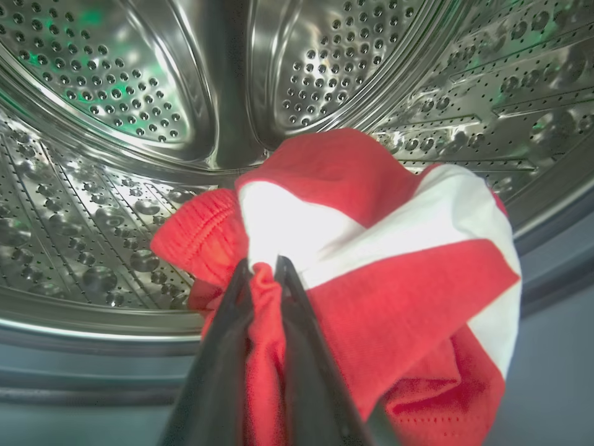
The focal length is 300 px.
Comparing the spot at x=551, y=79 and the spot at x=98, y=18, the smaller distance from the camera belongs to the spot at x=551, y=79.
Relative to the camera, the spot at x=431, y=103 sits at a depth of 315 millimetres.
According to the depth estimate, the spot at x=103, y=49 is 290 millimetres from the camera.
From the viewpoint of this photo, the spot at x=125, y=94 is 319 millimetres away.
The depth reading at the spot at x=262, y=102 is 367 millimetres.
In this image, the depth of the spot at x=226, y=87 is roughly 344 millimetres.
